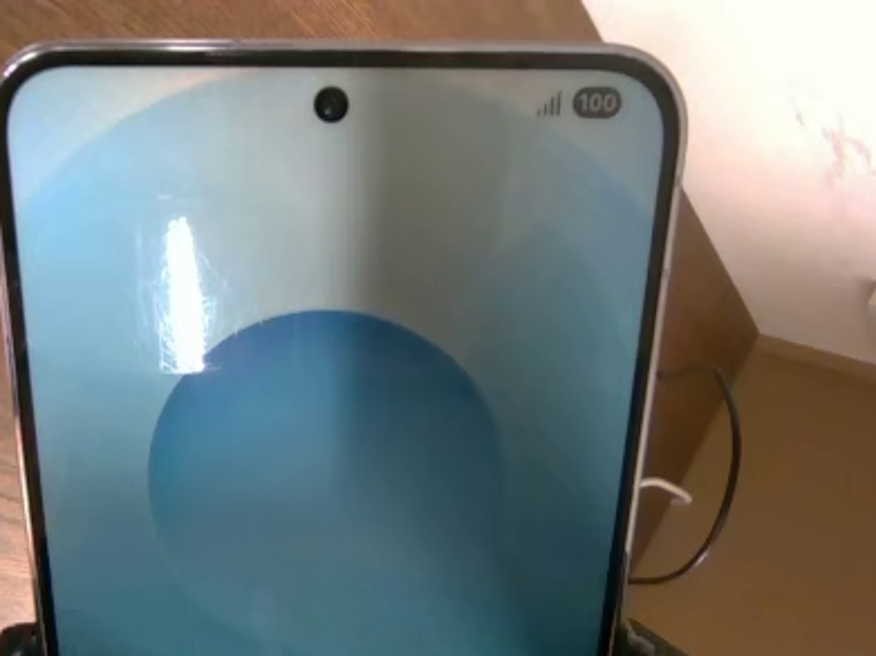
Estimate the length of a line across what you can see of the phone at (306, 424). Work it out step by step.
True span ≈ 7.0 cm
Edges: (19, 424), (644, 424)
Span in pixels = 644 − 19 = 625 px
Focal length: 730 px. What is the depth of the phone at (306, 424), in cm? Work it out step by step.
Distance = focal length × true span ÷ span in pixels = 730 × 7.0 ÷ 625 = 8.2 cm
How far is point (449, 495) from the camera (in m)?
0.084
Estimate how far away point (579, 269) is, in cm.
7.7
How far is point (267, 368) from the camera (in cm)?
8.1
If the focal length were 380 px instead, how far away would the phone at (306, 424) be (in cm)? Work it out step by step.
Distance = focal length × true span ÷ span in pixels = 380 × 7.0 ÷ 625 = 4.3 cm
